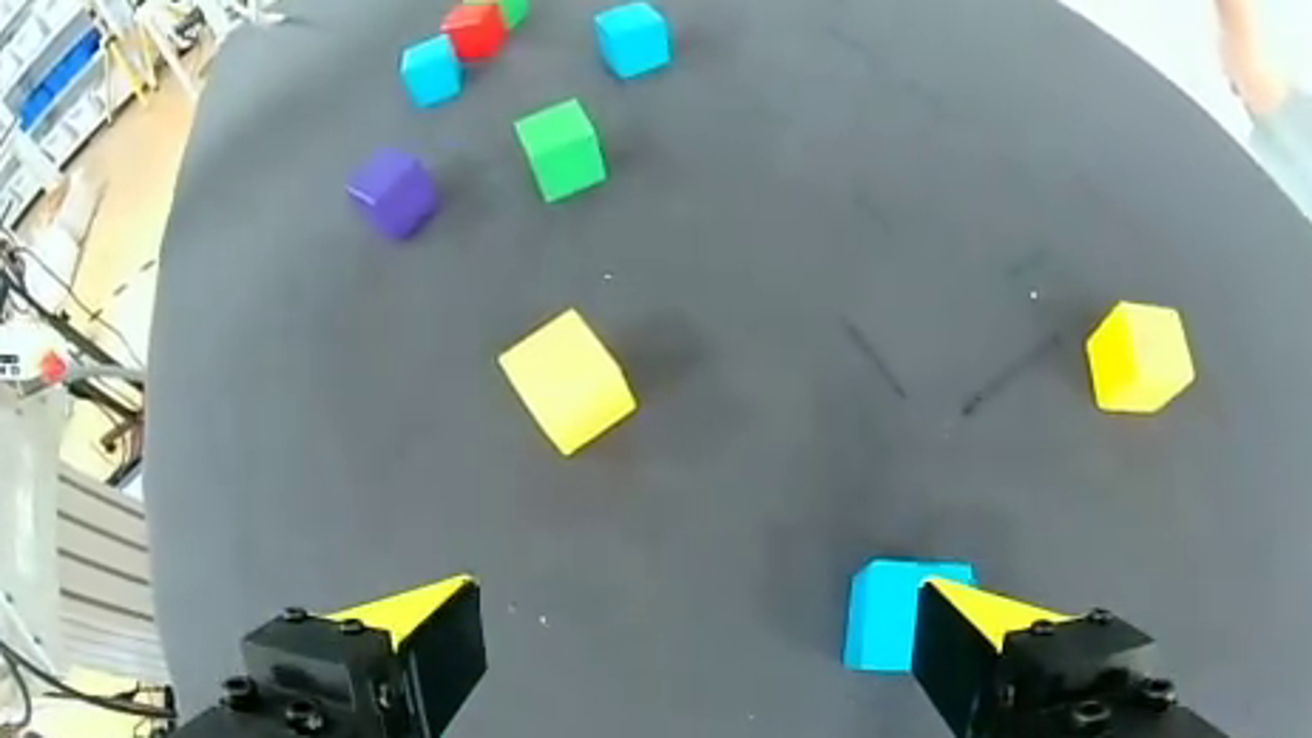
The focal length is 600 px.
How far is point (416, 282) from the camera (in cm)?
24.2
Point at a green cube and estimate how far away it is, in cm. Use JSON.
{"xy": [560, 140], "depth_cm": 23.3}
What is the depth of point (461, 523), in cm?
19.1
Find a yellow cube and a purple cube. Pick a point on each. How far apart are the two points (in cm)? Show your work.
Yellow cube: pixel (566, 376), depth ≈ 18.1 cm
Purple cube: pixel (390, 185), depth ≈ 23.2 cm
Gap across the image ≈ 13.2 cm
Depth gap = 23.2 - 18.1 = 5.1 cm
Straight-line distance = √(gap across the image² + depth gap²) = √(13.2² + 5.1²) = 14.2 cm
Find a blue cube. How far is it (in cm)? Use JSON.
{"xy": [881, 608], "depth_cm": 14.3}
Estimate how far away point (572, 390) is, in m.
0.179
